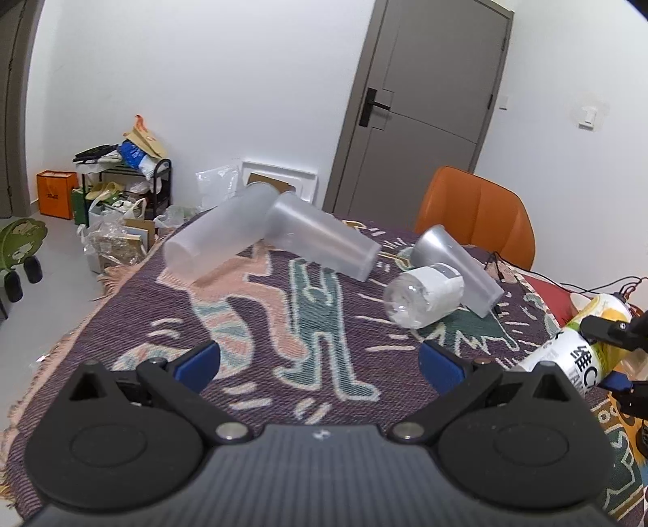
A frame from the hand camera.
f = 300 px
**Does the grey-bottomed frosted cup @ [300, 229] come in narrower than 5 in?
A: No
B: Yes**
B

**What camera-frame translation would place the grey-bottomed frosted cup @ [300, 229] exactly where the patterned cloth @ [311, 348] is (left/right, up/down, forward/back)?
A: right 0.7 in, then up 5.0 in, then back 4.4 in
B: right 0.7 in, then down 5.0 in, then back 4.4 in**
B

